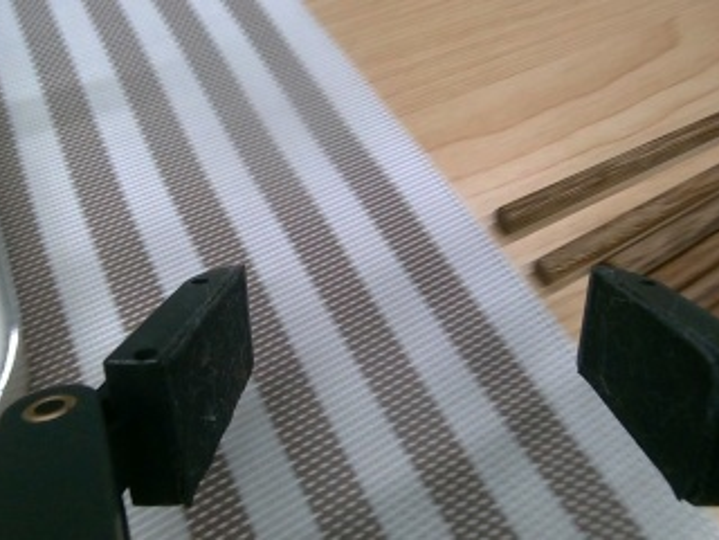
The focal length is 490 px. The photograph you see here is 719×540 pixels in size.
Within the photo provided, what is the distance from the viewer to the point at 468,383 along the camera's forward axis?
0.367 ft

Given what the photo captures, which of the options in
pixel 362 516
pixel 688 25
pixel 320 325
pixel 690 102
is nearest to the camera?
pixel 362 516

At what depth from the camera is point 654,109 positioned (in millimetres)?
159

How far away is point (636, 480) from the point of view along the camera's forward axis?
10.2 centimetres

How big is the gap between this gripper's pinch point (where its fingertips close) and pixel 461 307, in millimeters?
16

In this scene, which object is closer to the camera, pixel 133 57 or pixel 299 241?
pixel 299 241

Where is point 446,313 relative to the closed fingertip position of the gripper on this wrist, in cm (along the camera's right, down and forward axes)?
(1.0, 0.3, 0.7)

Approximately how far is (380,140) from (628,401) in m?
0.100

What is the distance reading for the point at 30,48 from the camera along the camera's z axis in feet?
0.549

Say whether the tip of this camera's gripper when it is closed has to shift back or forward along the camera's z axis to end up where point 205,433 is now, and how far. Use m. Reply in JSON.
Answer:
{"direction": "back", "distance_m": 0.039}

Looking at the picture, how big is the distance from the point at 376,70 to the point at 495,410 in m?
0.117

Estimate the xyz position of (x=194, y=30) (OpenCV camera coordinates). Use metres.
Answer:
(-0.059, -0.085, 0.174)

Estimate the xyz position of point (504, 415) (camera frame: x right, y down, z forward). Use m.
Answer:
(0.032, 0.032, 0.108)

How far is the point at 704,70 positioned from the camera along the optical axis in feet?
0.553

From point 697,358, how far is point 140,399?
0.075m

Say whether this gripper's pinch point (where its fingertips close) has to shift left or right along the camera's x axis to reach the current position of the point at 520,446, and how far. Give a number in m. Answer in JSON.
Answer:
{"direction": "right", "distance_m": 0.023}

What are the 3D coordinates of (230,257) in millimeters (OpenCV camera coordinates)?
(-34, -3, 128)

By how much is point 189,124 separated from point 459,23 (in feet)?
0.343

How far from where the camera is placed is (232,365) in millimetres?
87

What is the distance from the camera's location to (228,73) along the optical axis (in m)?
0.163

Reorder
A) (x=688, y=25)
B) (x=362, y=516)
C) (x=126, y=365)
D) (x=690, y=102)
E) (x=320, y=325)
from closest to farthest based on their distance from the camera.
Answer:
(x=126, y=365) → (x=362, y=516) → (x=320, y=325) → (x=690, y=102) → (x=688, y=25)

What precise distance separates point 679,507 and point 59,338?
142mm

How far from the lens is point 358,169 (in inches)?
5.63

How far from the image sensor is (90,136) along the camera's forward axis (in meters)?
0.148

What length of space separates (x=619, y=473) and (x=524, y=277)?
0.162ft

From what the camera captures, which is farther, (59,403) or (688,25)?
(688,25)

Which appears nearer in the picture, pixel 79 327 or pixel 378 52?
pixel 79 327
